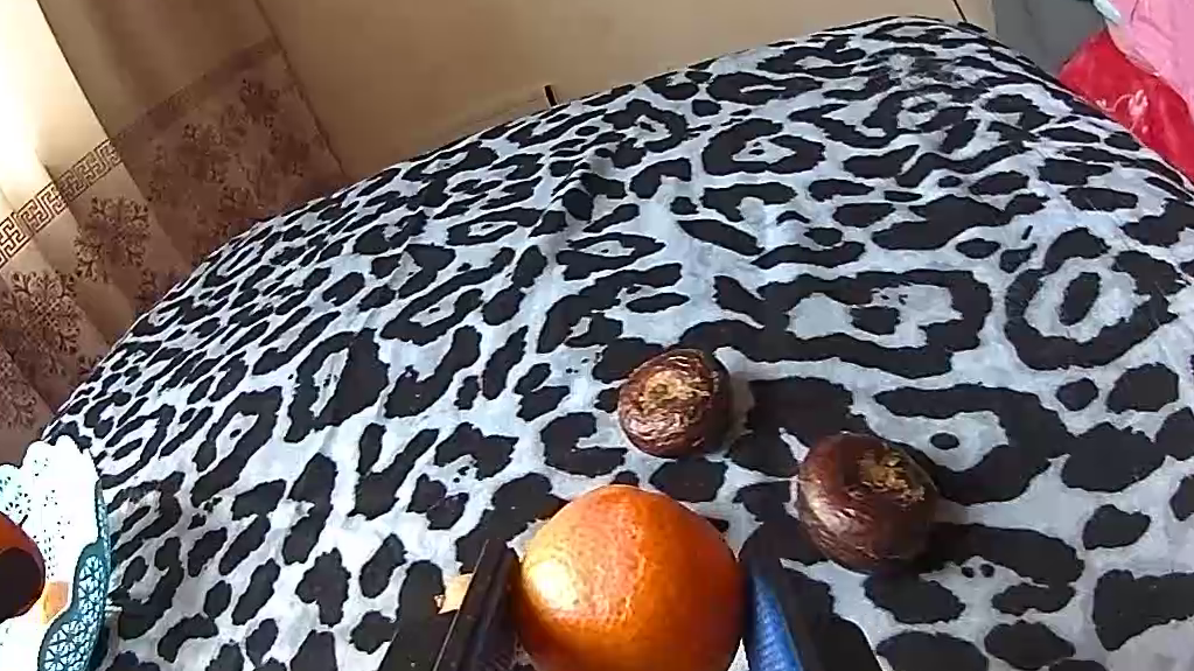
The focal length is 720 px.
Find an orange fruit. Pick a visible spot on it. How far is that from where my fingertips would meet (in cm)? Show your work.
Where the fingertips would meet: at (634, 574), depth ≈ 12.9 cm
Orange fruit: at (632, 593), depth ≈ 10.3 cm
Forward = object depth − fingertip depth = 10.3 − 12.9 = -2.6 cm
Right of the fingertips ≈ -0.1 cm
Down from the fingertips ≈ -0.4 cm
Distance = √(forward² + right² + down²) = √((-2.6)² + (-0.1)² + (-0.4)²) = 2.6 cm
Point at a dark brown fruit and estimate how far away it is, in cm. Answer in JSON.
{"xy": [865, 493], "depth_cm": 18.5}
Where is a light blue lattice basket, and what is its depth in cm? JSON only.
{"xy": [54, 498], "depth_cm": 33.0}
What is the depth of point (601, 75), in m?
1.626
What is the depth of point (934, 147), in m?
0.327
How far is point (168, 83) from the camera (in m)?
1.138
